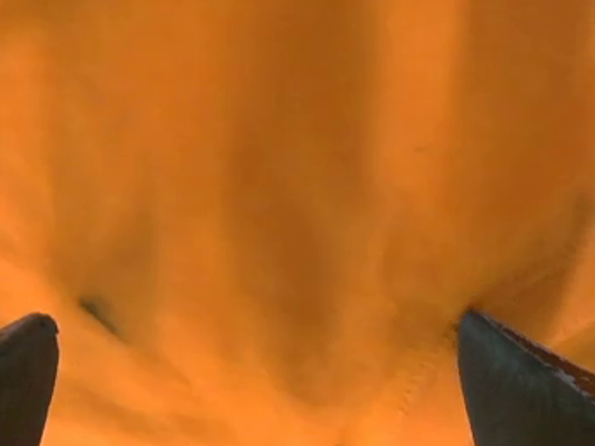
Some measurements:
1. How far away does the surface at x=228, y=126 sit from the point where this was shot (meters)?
It's 0.133 m away.
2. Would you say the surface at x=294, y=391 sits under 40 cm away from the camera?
Yes.
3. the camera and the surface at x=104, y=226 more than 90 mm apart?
Yes.
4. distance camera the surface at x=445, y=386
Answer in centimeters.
It's 15.8 cm away.
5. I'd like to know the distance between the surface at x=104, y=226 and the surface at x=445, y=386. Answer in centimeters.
About 8.6 cm, straight-line.
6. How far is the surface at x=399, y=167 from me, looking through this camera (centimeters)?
Somewhere near 13.5 cm.
